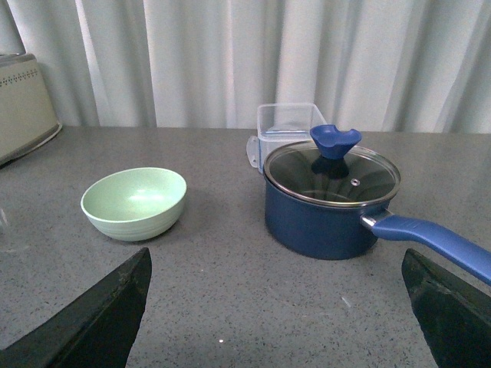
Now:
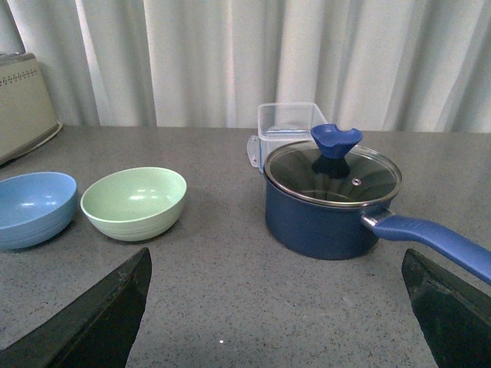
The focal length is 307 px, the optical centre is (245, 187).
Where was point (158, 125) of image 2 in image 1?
[158, 125]
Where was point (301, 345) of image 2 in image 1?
[301, 344]
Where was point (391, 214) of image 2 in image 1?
[390, 214]
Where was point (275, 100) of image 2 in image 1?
[274, 101]
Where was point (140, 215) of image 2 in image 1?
[140, 216]
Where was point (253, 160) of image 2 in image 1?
[253, 161]
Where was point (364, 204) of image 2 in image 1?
[363, 204]
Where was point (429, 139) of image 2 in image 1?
[428, 139]
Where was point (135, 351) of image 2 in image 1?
[135, 350]
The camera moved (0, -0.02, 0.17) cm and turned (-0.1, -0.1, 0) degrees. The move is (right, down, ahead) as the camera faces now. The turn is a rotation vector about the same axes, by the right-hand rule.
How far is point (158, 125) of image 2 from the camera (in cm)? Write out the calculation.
Match in image 1: (158, 125)
Lens distortion: small
With the camera's turn undone = (158, 125) rotated by (0.1, 0.1, 0) degrees = (159, 124)
Shift in x = 159 - 158 = 1 px, too small to triangulate
Depth ≈ 77.0 cm
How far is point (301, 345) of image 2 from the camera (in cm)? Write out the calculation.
Match in image 1: (301, 344)
Lens distortion: small
With the camera's turn undone = (301, 344) rotated by (0.1, 0.1, 0) degrees = (302, 343)
Shift in y = 343 - 345 = -2 px, too small to triangulate
Depth ≈ 27.0 cm
